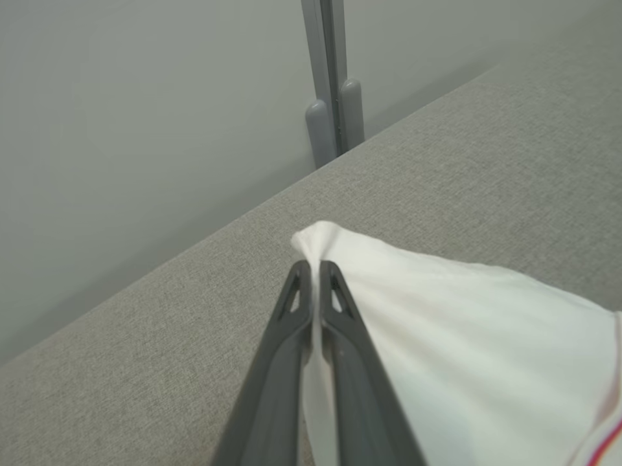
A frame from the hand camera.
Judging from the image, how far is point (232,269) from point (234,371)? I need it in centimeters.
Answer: 6.9
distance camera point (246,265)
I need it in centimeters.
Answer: 21.5
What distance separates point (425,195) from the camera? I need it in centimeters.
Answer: 21.9
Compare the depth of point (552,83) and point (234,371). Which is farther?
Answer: point (552,83)
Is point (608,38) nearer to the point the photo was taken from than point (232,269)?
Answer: no
